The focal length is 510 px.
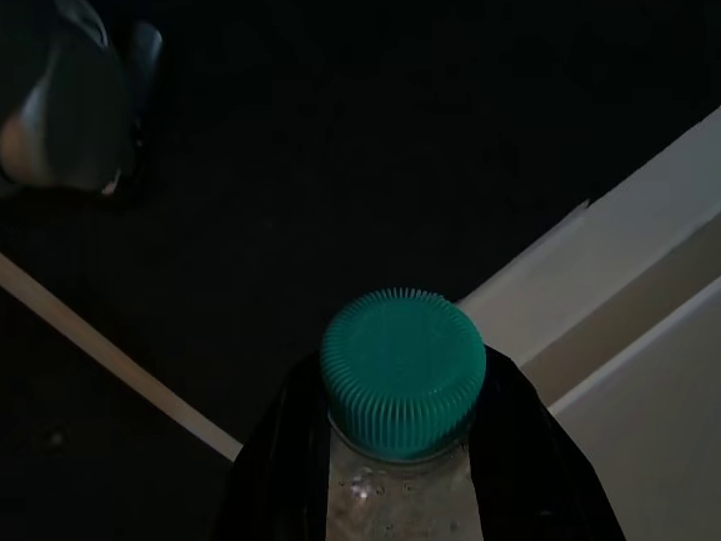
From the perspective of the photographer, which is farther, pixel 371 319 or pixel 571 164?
pixel 571 164

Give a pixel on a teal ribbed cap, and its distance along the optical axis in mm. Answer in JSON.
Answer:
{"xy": [404, 369], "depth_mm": 81}

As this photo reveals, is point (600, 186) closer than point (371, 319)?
No

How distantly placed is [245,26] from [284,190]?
0.537ft

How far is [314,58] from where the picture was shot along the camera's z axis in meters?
0.509

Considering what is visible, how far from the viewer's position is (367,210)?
56.7 cm

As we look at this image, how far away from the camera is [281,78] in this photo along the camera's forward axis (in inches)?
20.01

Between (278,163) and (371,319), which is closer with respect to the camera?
(371,319)

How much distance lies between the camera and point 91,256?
0.528 metres

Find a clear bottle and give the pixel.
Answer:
[404,515]

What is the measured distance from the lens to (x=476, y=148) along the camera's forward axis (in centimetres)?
57.2

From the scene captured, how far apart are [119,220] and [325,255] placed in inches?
8.70

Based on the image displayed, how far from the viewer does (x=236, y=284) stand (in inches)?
22.19

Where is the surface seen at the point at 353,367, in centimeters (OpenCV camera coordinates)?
(-0.1, 1.6, 8.1)

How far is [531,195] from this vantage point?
604 millimetres

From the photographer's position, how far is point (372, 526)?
4.03 inches

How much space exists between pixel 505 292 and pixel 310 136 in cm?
30.9

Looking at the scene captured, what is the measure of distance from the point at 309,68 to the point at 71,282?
0.339m

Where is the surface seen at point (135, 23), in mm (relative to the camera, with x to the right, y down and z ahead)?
(-211, -232, 468)
